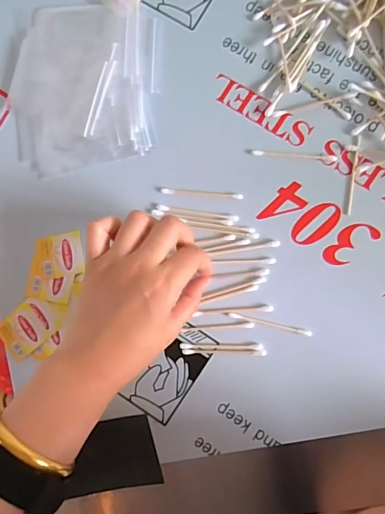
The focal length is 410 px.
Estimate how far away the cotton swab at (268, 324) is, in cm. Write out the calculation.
Endpoints: (225, 314), (312, 334)
Physical span ≈ 7.7 cm
Span in the image = √((312 − 225)² + (334 − 314)²) = 89 px
Depth = focal length × physical span ÷ span in the image = 410 × 7.7 ÷ 89 = 35.5 cm
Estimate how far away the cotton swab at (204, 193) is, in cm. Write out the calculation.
Endpoints: (155, 189), (243, 196)
Physical span ≈ 7.8 cm
Span in the image = √((243 − 155)² + (196 − 189)²) = 88 px
Depth = focal length × physical span ÷ span in the image = 410 × 7.8 ÷ 88 = 36.3 cm
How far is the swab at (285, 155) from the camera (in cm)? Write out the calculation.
Endpoints: (245, 150), (337, 160)
Physical span ≈ 8.0 cm
Span in the image = √((337 − 245)² + (160 − 150)²) = 93 px
Depth = focal length × physical span ÷ span in the image = 410 × 8.0 ÷ 93 = 35.3 cm
